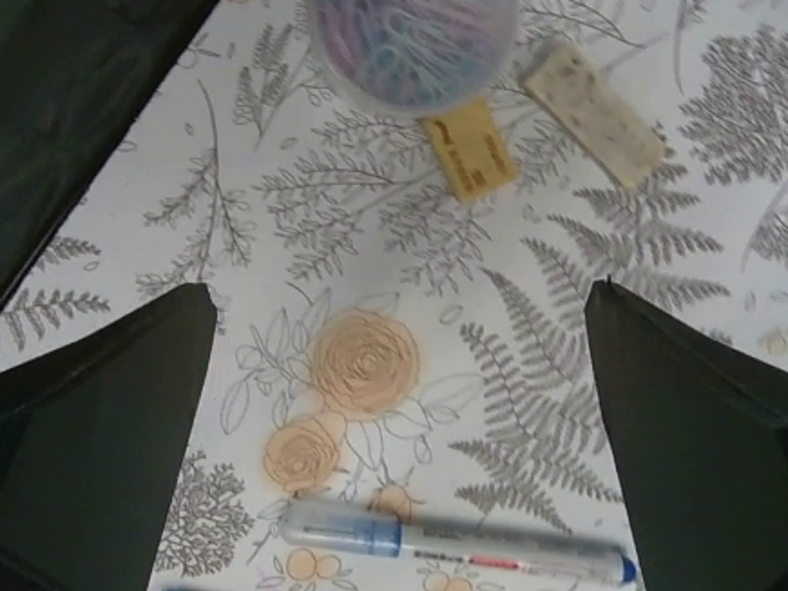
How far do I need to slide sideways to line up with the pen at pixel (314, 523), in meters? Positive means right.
-0.031
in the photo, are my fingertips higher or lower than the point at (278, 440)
higher
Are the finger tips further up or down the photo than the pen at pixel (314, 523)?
up
